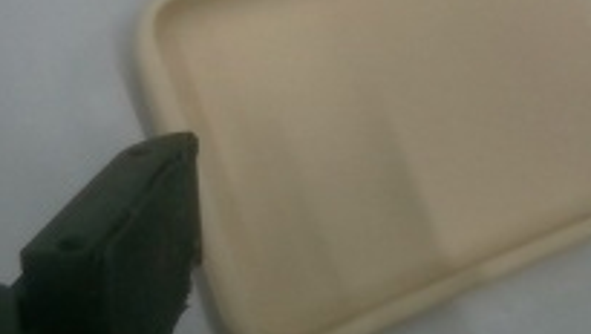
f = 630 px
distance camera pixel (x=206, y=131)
13.4 centimetres
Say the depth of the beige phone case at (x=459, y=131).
14.5 centimetres
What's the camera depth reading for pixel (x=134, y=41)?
13.6 centimetres
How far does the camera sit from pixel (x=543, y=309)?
14.4 centimetres
